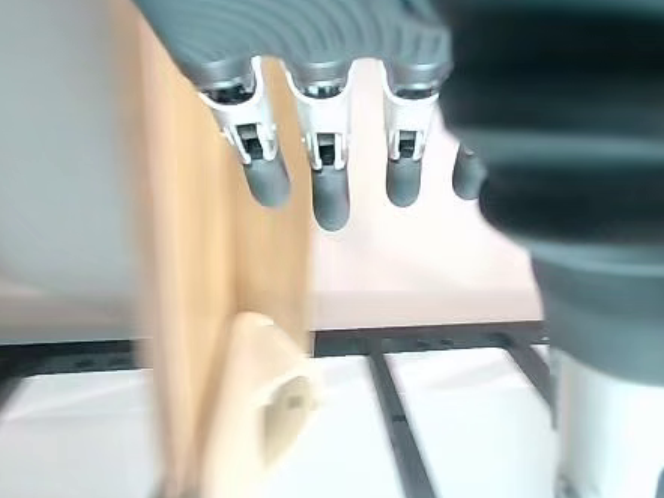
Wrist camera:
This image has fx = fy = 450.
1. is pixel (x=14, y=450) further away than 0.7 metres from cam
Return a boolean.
false
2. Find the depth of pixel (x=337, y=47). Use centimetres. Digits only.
7.7
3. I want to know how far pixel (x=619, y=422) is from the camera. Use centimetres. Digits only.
6.1
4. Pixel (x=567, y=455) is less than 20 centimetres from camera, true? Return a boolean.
true
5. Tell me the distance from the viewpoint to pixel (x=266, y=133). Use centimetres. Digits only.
14.6
